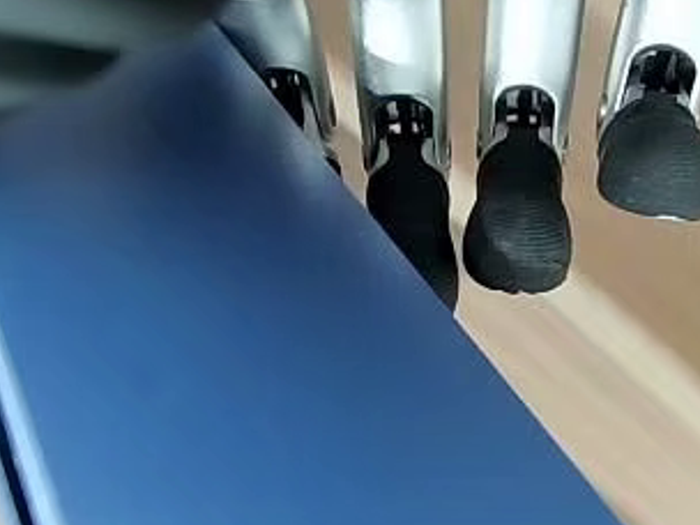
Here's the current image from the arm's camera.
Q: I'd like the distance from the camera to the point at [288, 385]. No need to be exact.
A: 8 cm or so.
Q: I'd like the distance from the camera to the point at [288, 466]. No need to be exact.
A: 7 cm or so.
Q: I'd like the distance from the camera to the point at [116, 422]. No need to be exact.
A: 7 cm or so.
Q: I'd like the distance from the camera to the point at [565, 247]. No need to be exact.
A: 12 cm or so.
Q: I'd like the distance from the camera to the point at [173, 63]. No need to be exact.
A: 11 cm or so.
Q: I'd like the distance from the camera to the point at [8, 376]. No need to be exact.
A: 7 cm or so.
